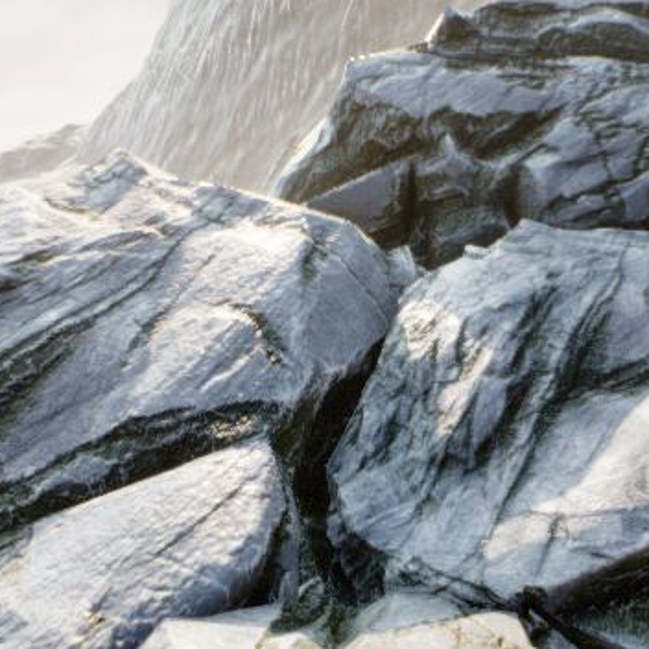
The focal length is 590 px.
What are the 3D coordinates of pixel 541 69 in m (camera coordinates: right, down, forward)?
(4.90, -5.58, 13.92)

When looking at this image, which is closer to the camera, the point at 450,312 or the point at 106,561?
the point at 106,561

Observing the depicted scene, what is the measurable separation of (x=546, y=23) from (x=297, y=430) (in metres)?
12.5

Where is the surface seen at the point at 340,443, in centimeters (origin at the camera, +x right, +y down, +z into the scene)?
(25, 184, 874)

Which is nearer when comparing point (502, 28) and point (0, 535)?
point (0, 535)

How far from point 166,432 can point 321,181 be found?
11.4 meters

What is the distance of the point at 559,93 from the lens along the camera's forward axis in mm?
13270

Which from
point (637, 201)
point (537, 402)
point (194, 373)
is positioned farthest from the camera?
point (637, 201)

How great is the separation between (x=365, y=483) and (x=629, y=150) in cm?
857

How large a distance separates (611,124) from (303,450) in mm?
9359

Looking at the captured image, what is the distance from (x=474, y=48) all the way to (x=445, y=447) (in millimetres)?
11786

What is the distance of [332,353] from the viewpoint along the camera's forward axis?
847cm

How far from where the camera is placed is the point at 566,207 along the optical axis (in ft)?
38.0

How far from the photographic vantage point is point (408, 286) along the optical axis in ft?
36.3

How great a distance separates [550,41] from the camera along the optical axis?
48.4 ft

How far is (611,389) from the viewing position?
727cm

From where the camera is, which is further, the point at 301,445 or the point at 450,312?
the point at 450,312

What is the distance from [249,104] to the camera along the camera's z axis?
83866 millimetres

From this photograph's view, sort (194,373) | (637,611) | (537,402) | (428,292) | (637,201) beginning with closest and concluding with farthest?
(637,611), (537,402), (194,373), (428,292), (637,201)

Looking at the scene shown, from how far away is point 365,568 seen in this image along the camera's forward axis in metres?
7.47

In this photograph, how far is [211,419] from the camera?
7511 mm

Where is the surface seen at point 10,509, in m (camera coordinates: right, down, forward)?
(-4.16, 2.50, 7.79)

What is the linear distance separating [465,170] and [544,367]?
7051 mm
